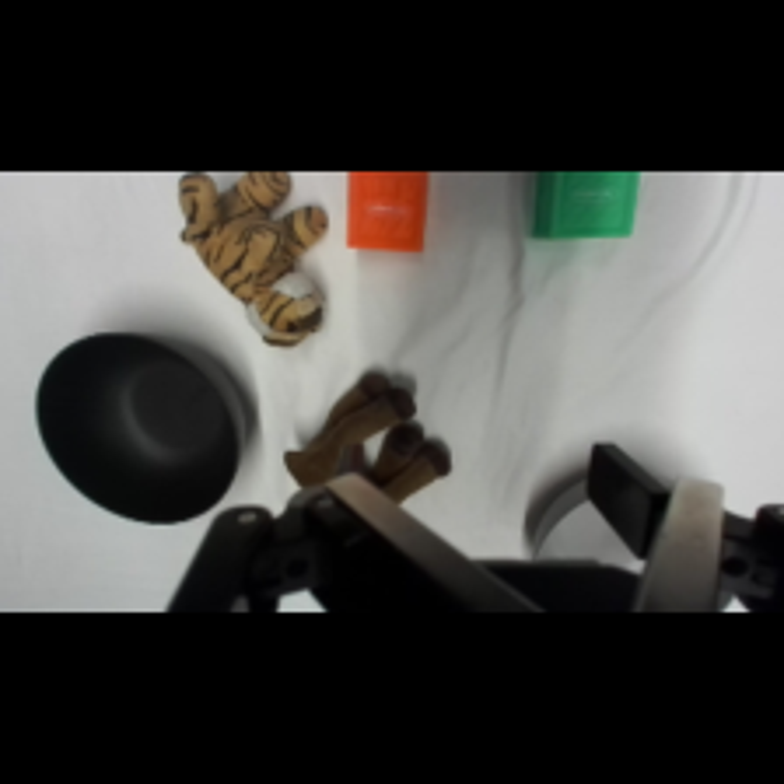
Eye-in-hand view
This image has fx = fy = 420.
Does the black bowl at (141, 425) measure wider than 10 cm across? Yes
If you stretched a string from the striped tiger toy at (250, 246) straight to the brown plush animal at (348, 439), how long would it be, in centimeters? 17.3 cm
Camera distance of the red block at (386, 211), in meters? 0.294 m
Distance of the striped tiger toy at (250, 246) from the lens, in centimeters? 30.9 cm
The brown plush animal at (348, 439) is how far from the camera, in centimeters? 37.3 cm
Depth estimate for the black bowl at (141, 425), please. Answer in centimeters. 42.1 cm
